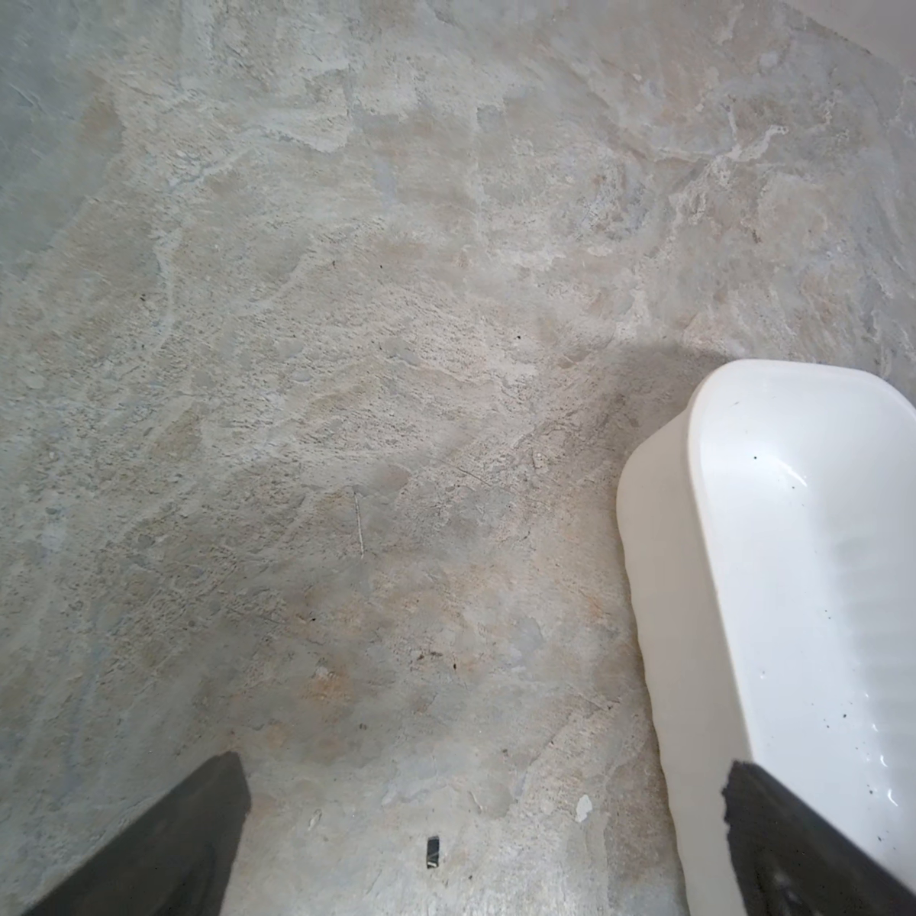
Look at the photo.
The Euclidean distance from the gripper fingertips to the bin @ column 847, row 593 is 267 millimetres.
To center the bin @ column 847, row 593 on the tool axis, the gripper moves 191 millimetres to the right and 99 millimetres down.
